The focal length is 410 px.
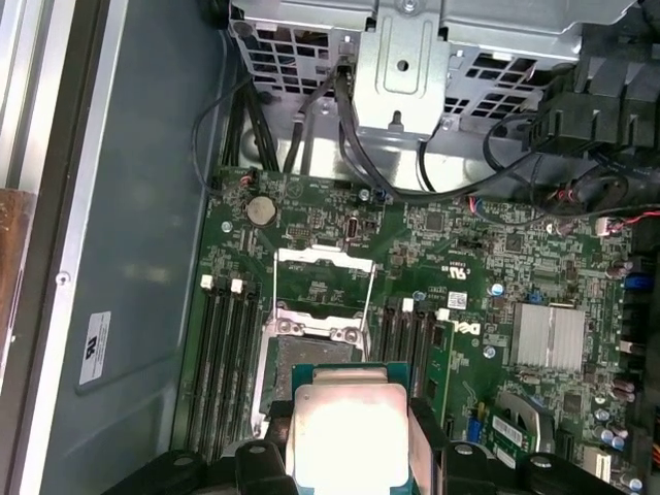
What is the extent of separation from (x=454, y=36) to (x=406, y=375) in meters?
0.180

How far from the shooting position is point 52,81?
32.4 centimetres

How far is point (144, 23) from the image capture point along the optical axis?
16.7 centimetres

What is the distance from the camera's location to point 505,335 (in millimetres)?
285

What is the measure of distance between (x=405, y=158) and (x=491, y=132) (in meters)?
0.062

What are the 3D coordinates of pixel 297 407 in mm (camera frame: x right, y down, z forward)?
(-11, 57, 149)

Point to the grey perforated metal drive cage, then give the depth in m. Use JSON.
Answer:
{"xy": [413, 62], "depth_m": 0.216}

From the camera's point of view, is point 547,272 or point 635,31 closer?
point 635,31

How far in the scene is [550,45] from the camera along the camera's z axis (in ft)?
0.723

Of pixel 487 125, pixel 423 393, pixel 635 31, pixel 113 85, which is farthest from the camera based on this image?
pixel 487 125

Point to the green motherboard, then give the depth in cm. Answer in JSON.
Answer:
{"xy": [464, 268], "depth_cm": 29.0}

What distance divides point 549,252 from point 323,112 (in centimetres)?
19.5

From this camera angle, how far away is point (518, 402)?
0.776ft

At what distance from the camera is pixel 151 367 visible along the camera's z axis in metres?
0.238

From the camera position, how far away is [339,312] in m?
0.287

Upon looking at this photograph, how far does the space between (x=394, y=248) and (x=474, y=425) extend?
0.131 meters

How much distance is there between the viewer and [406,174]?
0.311 meters

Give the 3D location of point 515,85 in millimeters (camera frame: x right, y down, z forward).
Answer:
(117, -104, 253)

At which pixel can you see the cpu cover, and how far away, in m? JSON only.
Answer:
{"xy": [326, 259], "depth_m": 0.291}

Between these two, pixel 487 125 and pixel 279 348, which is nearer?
pixel 279 348
